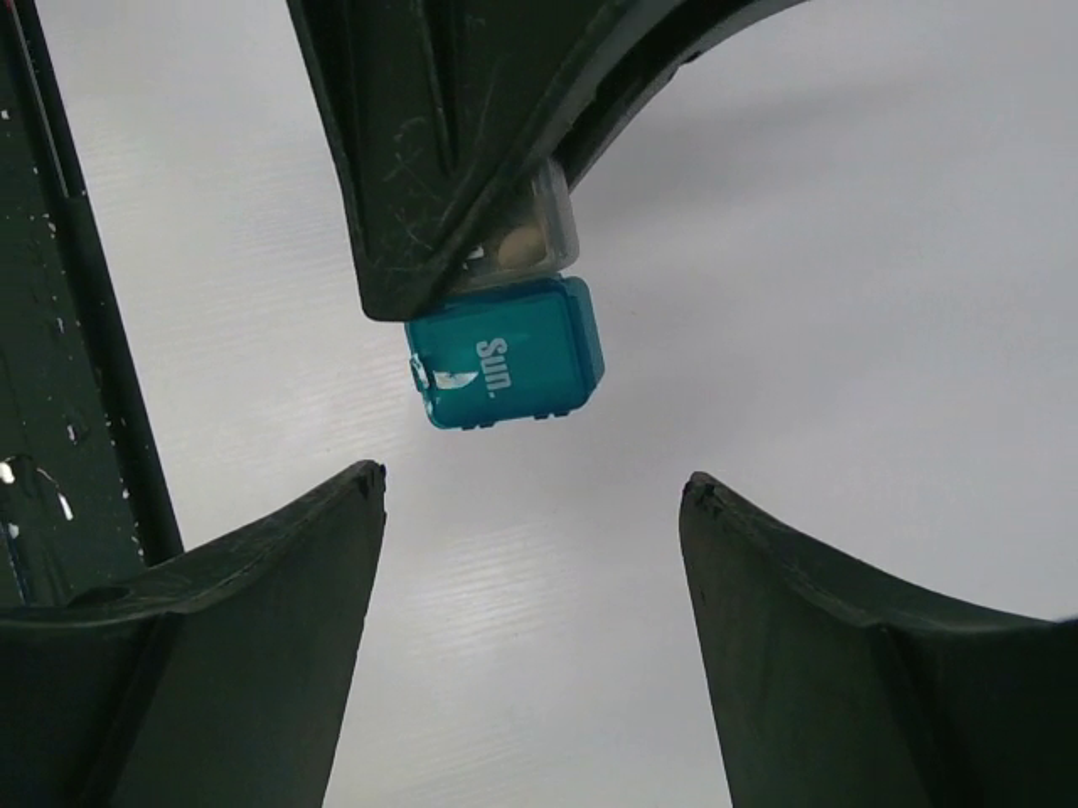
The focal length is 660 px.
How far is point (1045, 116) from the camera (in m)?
0.37
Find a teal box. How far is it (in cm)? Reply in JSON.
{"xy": [511, 352], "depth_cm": 14.1}
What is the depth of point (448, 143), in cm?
12.3
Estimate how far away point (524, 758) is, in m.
0.36
